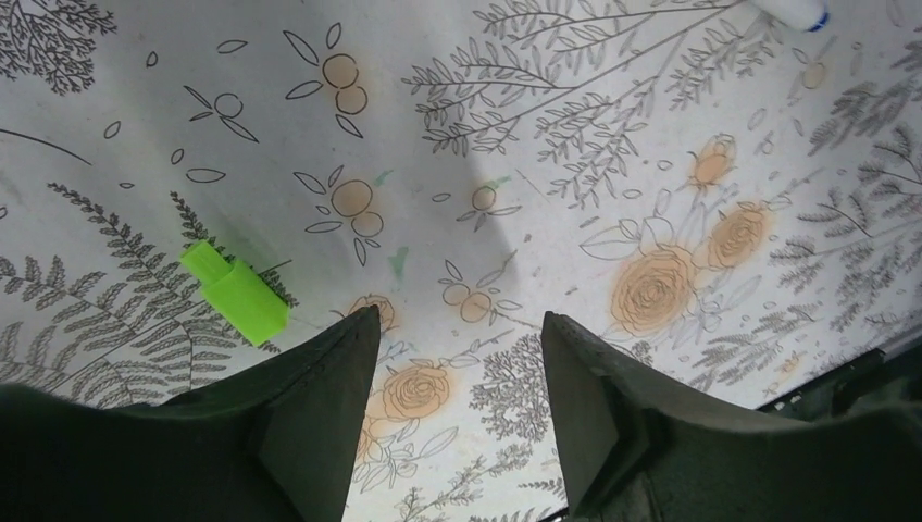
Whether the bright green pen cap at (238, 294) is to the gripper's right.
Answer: no
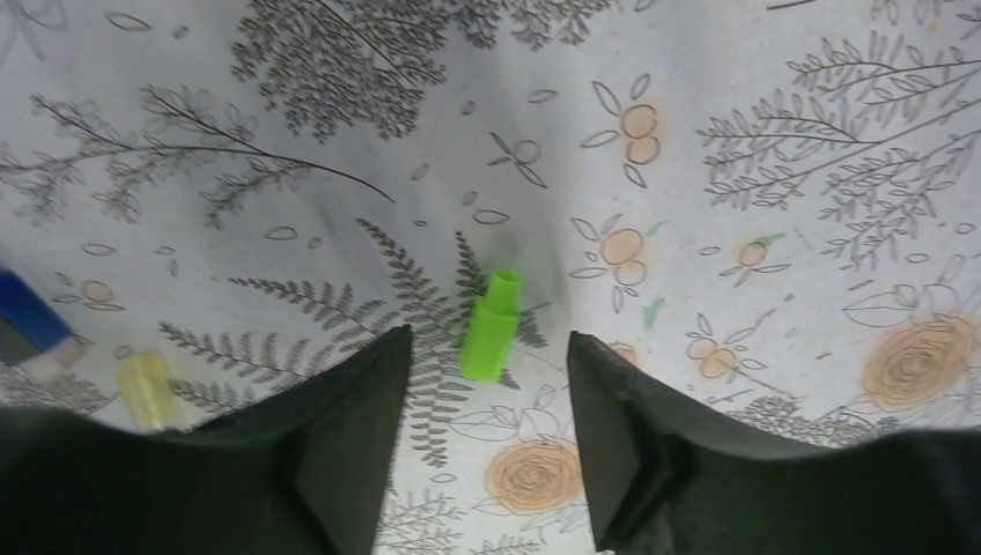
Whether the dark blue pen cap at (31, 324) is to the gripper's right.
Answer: no
